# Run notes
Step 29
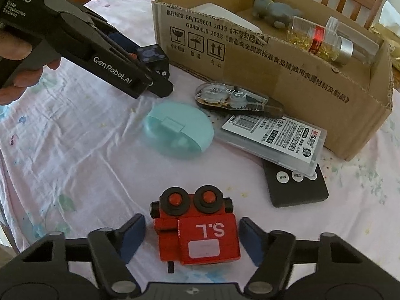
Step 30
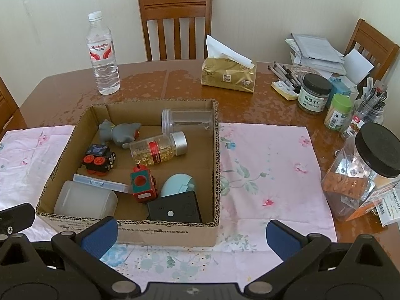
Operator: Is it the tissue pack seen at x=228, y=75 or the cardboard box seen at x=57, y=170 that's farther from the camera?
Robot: tissue pack
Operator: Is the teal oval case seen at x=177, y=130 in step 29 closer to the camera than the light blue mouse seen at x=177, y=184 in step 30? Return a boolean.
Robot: True
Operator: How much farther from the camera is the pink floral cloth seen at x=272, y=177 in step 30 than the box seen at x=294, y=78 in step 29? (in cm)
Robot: 21.8
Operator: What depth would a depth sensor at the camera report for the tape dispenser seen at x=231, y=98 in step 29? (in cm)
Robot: 19.9
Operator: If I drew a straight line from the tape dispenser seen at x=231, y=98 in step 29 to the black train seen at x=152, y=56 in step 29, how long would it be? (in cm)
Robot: 9.7
